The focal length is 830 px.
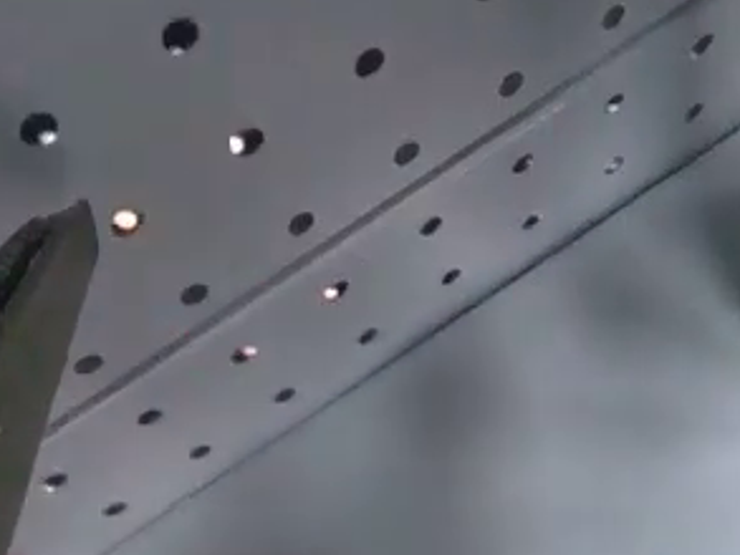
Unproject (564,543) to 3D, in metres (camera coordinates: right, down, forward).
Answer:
(0.044, 0.059, 0.185)

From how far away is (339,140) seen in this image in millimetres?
153

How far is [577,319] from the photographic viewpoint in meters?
0.211

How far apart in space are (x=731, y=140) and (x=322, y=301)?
0.122 meters

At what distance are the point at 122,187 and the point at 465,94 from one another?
6.8cm

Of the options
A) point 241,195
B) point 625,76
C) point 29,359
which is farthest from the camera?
point 625,76

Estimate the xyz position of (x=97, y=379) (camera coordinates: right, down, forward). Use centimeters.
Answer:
(-5.4, 2.0, 16.4)

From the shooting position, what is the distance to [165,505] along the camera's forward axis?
209 millimetres

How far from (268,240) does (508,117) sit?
2.22 inches

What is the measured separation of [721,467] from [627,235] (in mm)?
64

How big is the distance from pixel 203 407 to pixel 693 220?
5.21 inches

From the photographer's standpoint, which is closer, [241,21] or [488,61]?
[241,21]

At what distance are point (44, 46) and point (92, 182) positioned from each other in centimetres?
2.5

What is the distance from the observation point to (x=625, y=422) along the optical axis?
195 millimetres

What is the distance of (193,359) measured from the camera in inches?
6.88

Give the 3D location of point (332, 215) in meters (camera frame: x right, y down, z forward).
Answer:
(-0.007, -0.012, 0.167)

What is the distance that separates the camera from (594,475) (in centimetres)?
19.0

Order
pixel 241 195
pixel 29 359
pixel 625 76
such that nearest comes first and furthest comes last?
pixel 29 359, pixel 241 195, pixel 625 76

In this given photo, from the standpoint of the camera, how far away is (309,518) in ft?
0.664

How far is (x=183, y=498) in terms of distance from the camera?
0.211 m

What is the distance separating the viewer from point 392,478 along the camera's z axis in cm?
20.2

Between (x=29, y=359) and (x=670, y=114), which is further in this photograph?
(x=670, y=114)
